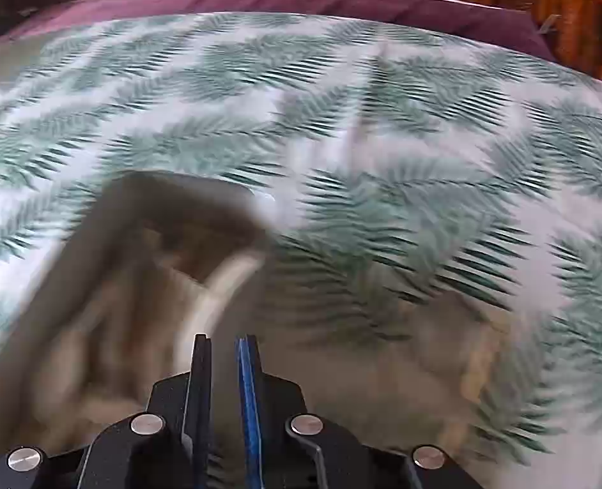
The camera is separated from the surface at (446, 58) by 44.3 cm.
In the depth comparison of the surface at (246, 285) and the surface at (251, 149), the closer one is the surface at (246, 285).
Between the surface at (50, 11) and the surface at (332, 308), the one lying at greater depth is the surface at (50, 11).
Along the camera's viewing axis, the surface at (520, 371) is 21.2 cm out.
